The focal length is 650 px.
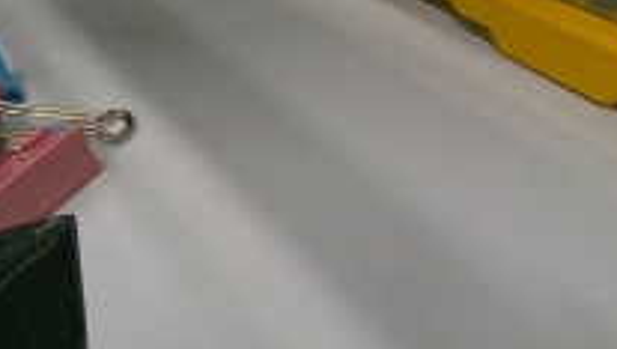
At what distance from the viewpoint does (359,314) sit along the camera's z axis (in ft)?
0.565

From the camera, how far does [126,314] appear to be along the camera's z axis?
0.593 feet

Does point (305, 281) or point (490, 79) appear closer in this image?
point (305, 281)

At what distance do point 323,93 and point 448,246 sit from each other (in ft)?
0.289

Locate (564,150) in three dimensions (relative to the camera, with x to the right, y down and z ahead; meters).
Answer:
(0.085, -0.008, 0.211)

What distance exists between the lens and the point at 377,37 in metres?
0.275

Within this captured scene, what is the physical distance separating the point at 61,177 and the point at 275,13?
13.0 cm

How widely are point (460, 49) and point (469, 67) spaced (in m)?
0.014

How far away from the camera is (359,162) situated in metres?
0.218

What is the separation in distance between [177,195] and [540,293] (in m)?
0.117

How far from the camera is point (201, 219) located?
0.674 feet

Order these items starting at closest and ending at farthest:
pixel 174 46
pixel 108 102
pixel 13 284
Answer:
pixel 13 284, pixel 108 102, pixel 174 46

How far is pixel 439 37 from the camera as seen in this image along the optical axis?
0.887 ft

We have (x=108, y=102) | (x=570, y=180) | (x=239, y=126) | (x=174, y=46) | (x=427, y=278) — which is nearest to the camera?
(x=427, y=278)

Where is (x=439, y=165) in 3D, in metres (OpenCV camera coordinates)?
(0.043, -0.003, 0.212)

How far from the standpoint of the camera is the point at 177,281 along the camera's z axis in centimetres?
18.7

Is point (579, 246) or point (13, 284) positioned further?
point (579, 246)

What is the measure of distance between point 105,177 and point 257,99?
6.3 centimetres

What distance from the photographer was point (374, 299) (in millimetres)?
175

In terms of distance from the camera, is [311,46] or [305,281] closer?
[305,281]

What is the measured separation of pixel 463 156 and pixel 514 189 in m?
0.021

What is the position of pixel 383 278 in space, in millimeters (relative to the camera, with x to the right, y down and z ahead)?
(21, 29, 180)

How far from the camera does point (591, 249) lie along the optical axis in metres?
0.180
